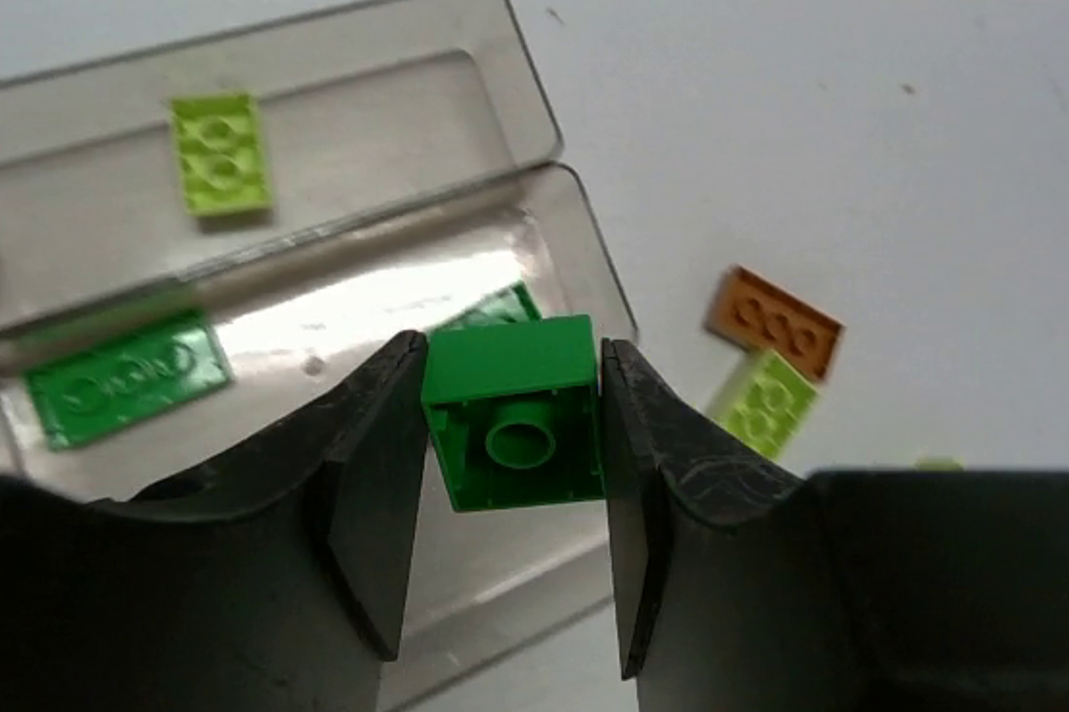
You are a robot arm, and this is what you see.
Reading this photo left to right like a line of text, which comes first, the green brick located at (114, 386) or the orange lego located at (757, 315)? Answer: The green brick.
To move the green brick located at (114, 386) onto the spot of the orange lego located at (757, 315) by the shortest path, which way does it go in the image, right or left? Answer: Right.
